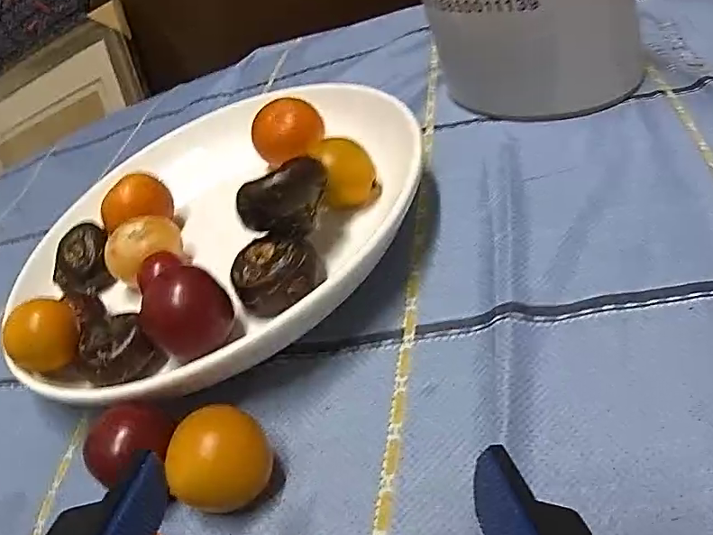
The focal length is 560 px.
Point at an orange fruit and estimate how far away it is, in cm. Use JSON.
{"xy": [40, 330], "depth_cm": 23.4}
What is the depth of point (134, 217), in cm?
30.6
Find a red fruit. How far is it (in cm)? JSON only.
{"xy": [130, 428], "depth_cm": 19.3}
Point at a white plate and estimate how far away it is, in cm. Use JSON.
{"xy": [205, 160], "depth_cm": 37.9}
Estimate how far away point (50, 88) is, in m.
1.15
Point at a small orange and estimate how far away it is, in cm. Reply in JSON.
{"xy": [285, 127], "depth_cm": 31.4}
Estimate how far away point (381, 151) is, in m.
0.29
